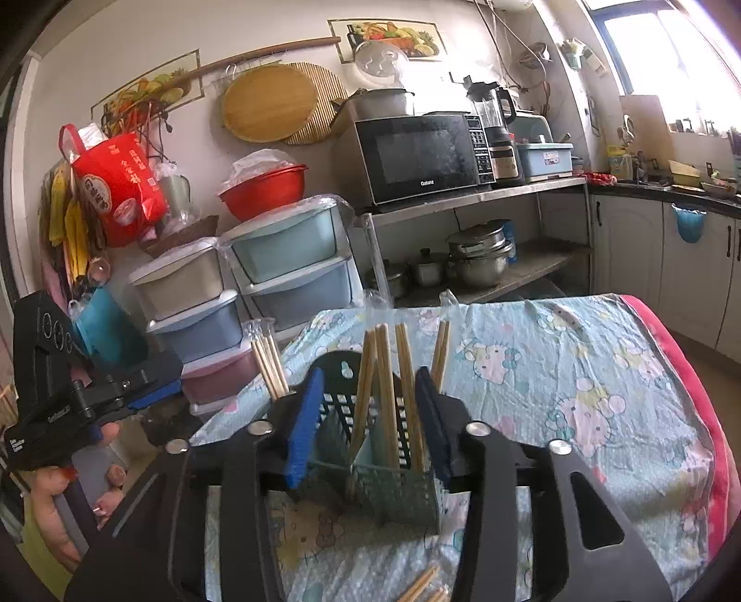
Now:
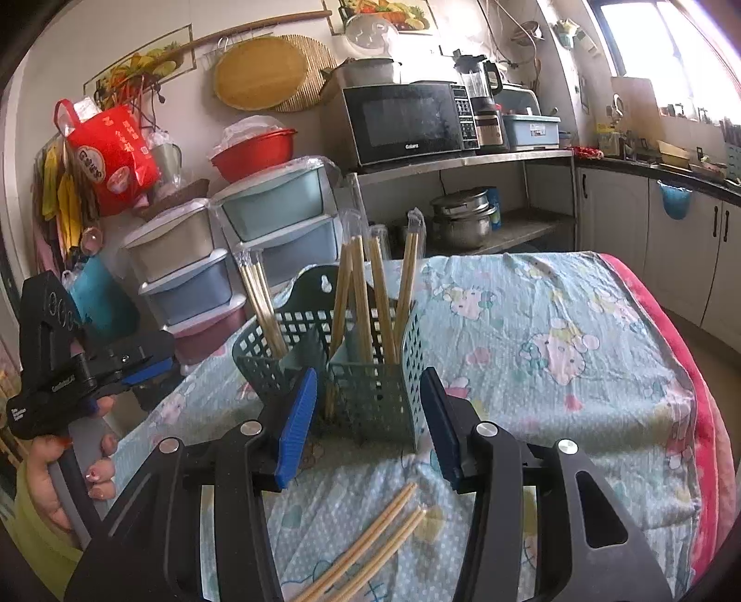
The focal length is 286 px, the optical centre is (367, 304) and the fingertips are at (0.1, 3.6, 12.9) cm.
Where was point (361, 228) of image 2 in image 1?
[385, 311]
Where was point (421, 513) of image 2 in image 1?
[443, 594]
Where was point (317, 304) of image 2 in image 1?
[336, 388]
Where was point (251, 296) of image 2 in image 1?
[264, 374]
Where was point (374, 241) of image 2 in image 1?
[402, 328]
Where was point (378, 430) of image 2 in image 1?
[401, 516]
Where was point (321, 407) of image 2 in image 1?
[341, 484]
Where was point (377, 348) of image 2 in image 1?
[403, 442]
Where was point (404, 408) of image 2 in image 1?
[429, 496]
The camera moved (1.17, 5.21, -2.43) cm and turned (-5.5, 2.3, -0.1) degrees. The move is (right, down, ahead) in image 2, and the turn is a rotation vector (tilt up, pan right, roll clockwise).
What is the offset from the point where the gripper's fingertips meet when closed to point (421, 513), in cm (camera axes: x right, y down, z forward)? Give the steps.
Same point in image 1: (443, 594)
Lens distortion: too large to triangulate
Depth by eye ≈ 17.8 cm
Right of the camera ≈ 4.3 cm
Down from the camera ≈ 16.6 cm
From the fingertips = (right, down, depth) − fingertips = (4.3, 16.6, 17.8) − (0.1, 3.6, 12.9) = (4.2, 13.0, 4.9) cm
Between the fingers? no
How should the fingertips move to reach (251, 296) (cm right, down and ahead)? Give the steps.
Same point in image 1: (264, 374)
Lens distortion: too large to triangulate
Depth by eye ≈ 28.6 cm
Right of the camera ≈ -12.4 cm
Down from the camera ≈ -0.8 cm
From the fingertips = (right, down, depth) − fingertips = (-12.4, -0.8, 28.6) − (0.1, 3.6, 12.9) = (-12.5, -4.4, 15.7) cm
Between the fingers? no
